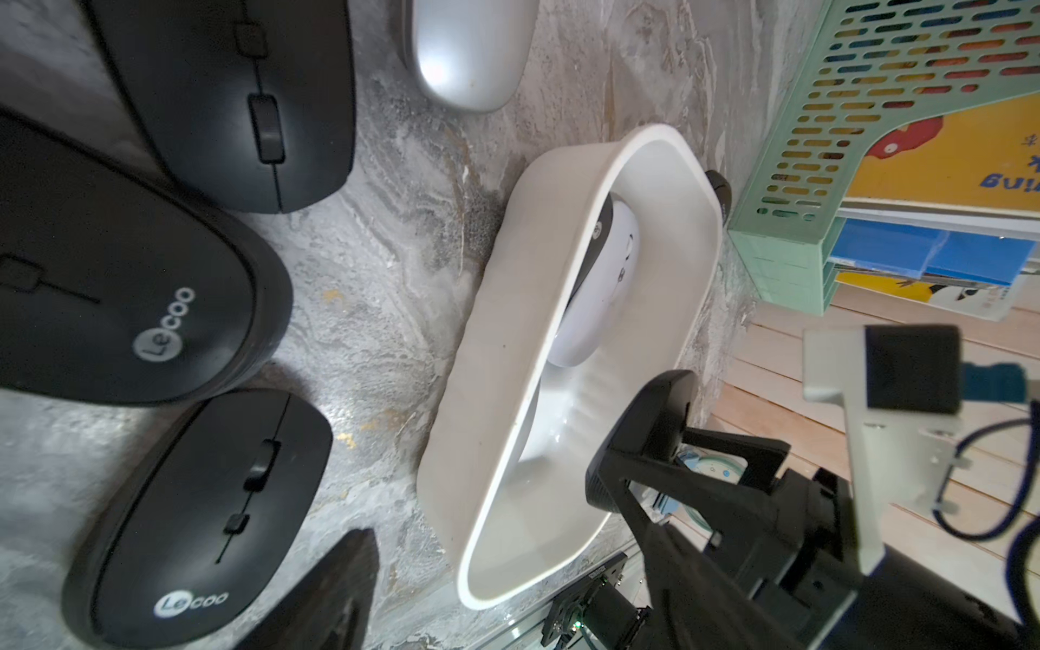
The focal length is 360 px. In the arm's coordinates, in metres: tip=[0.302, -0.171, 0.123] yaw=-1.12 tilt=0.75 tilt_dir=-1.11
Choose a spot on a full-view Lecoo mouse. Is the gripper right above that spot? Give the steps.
Full-view Lecoo mouse: pixel (189, 540)
Spot straight below the gripper: (347, 368)
Gap right in the picture ≈ -0.065 m
Gap up in the picture ≈ -0.023 m
Picture right, in the arm's axes = (cos(yaw), sin(yaw)) = (cos(-1.12), sin(-1.12)) = (0.436, -0.900)
Picture up, in the arm's axes = (-sin(yaw), cos(yaw)) = (0.900, 0.436)
Move = gap right × picture right + gap up × picture up = -0.065 × (0.436, -0.900) + (-0.023) × (0.900, 0.436) = (-0.049, 0.048) m
Goal = tip + move = (0.302, -0.171) + (-0.049, 0.048) = (0.253, -0.123) m
Length of the move = √((-0.049)² + 0.048²) = 0.069 m
Lined up (within 0.02 m)? 0.069 ≥ 0.02, so no
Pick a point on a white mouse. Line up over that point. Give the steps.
White mouse: pixel (608, 265)
Spot straight below the gripper: (347, 368)
Gap right in the picture ≈ 0.155 m
Gap up in the picture ≈ 0.020 m
Picture right, in the arm's axes = (cos(yaw), sin(yaw)) = (cos(-1.12), sin(-1.12)) = (0.436, -0.900)
Picture up, in the arm's axes = (-sin(yaw), cos(yaw)) = (0.900, 0.436)
Move = gap right × picture right + gap up × picture up = 0.155 × (0.436, -0.900) + 0.020 × (0.900, 0.436) = (0.086, -0.131) m
Goal = tip + move = (0.302, -0.171) + (0.086, -0.131) = (0.388, -0.302) m
Length of the move = √(0.086² + (-0.131)²) = 0.157 m
Already lined up (within 0.02 m)? 0.157 ≥ 0.02, so no
